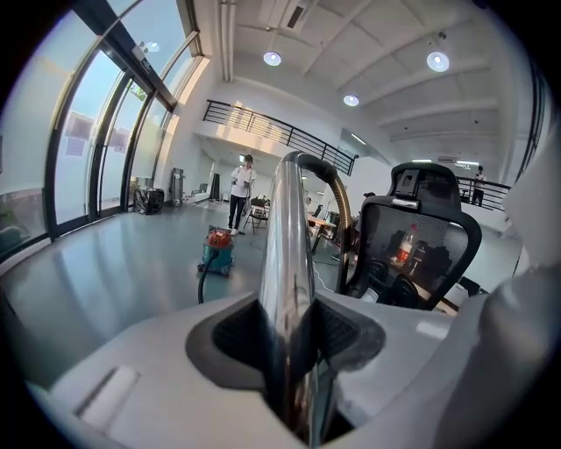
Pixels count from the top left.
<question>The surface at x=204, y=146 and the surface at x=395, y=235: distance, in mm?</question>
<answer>6142 mm</answer>
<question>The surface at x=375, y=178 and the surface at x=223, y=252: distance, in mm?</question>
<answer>5238 mm</answer>
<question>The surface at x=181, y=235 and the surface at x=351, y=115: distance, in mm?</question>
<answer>7449 mm</answer>
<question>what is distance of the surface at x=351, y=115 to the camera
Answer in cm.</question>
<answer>454.0 cm</answer>
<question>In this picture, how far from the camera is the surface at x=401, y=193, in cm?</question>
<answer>35.2 cm</answer>
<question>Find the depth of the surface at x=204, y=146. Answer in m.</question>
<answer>4.320 m</answer>
